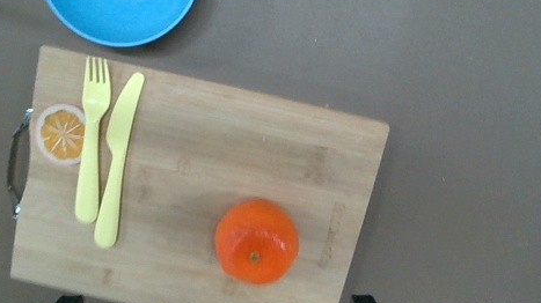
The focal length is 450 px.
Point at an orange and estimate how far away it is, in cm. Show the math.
Location: (257, 239)
Opposite edges: (256, 199), (256, 283)
Span in pixels = 283 - 199 = 84 px
Real span ≈ 7.4 cm
Distance from the camera = focal length × real span / span in pixels = 450 × 7.4 / 84 = 39.6 cm
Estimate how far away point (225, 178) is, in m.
0.431
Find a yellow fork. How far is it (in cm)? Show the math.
Location: (97, 83)
Opposite edges: (88, 222), (99, 57)
Span in pixels = √((99 - 88)² + (222 - 57)²) = 165 px
Real span ≈ 16.0 cm
Distance from the camera = focal length × real span / span in pixels = 450 × 16.0 / 165 = 43.6 cm
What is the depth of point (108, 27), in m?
0.391
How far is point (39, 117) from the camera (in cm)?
42.2
